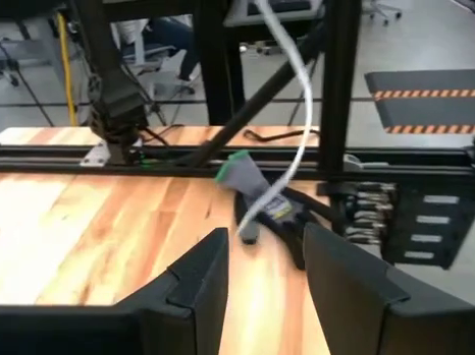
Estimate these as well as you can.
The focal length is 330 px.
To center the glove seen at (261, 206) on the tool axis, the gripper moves 2.8 centimeters right and 13.8 centimeters down.
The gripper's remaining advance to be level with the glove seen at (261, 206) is 34.8 centimeters.
